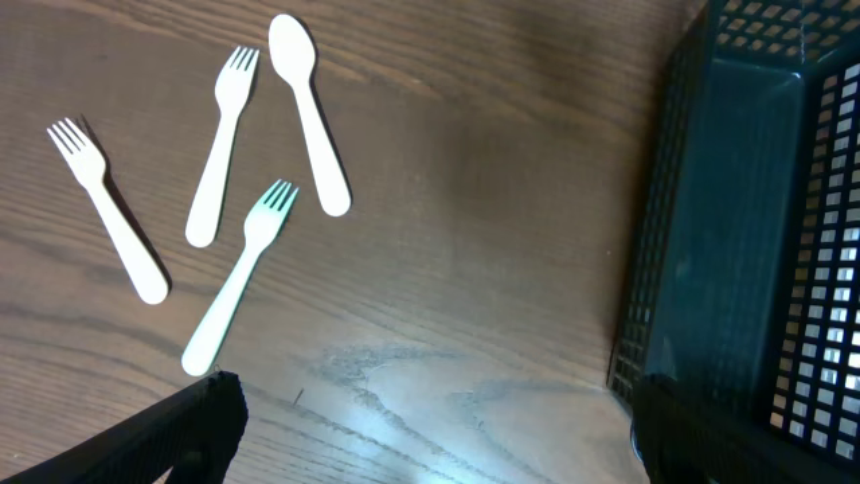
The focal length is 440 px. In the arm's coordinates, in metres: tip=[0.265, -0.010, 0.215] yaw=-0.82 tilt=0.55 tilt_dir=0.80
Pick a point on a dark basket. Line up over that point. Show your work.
Dark basket: at (739, 324)
Going straight down, the gripper lands at: (439, 319)
Error right in the picture ≈ 0.212 m
Error up in the picture ≈ -0.001 m
Picture right, in the arm's axes = (cos(yaw), sin(yaw)) = (cos(-0.82), sin(-0.82)) = (0.682, -0.731)
Picture up, in the arm's axes = (-sin(yaw), cos(yaw)) = (0.731, 0.682)
Move = error right * picture right + error up * picture up = 0.212 * (0.682, -0.731) + (-0.001) * (0.731, 0.682) = (0.144, -0.156) m
Goal = tip + move = (0.265, -0.010) + (0.144, -0.156) = (0.409, -0.166) m
Length of the move = sqrt(0.144^2 + (-0.156)^2) = 0.212 m
Already lined up (within 0.02 m)? 0.212 >= 0.02, so no
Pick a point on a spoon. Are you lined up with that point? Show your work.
Spoon: at (290, 47)
Going straight down, the gripper lands at: (439, 319)
Error right in the picture ≈ -0.118 m
Error up in the picture ≈ 0.207 m
Picture right, in the arm's axes = (cos(yaw), sin(yaw)) = (cos(-0.82), sin(-0.82)) = (0.682, -0.731)
Picture up, in the arm's axes = (-sin(yaw), cos(yaw)) = (0.731, 0.682)
Move = error right * picture right + error up * picture up = -0.118 * (0.682, -0.731) + 0.207 * (0.731, 0.682) = (0.071, 0.227) m
Goal = tip + move = (0.265, -0.010) + (0.071, 0.227) = (0.336, 0.217) m
Length of the move = sqrt(0.071^2 + 0.227^2) = 0.238 m
Lined up (within 0.02 m)? 0.238 >= 0.02, so no
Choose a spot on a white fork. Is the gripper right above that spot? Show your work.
White fork: at (82, 155)
Going straight down, the gripper lands at: (439, 319)
Error right in the picture ≈ -0.282 m
Error up in the picture ≈ 0.123 m
Picture right, in the arm's axes = (cos(yaw), sin(yaw)) = (cos(-0.82), sin(-0.82)) = (0.682, -0.731)
Picture up, in the arm's axes = (-sin(yaw), cos(yaw)) = (0.731, 0.682)
Move = error right * picture right + error up * picture up = -0.282 * (0.682, -0.731) + 0.123 * (0.731, 0.682) = (-0.102, 0.290) m
Goal = tip + move = (0.265, -0.010) + (-0.102, 0.290) = (0.163, 0.280) m
Length of the move = sqrt((-0.102)^2 + 0.290^2) = 0.307 m
Lined up (within 0.02 m)? 0.307 >= 0.02, so no
